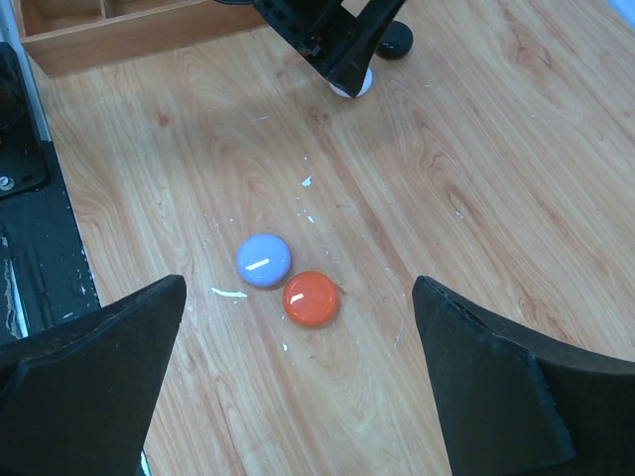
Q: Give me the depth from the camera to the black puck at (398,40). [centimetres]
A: 45 cm
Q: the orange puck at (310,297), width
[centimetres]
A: 5 cm
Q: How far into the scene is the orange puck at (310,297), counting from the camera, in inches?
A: 13 in
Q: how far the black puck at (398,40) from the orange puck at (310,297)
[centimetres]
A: 32 cm
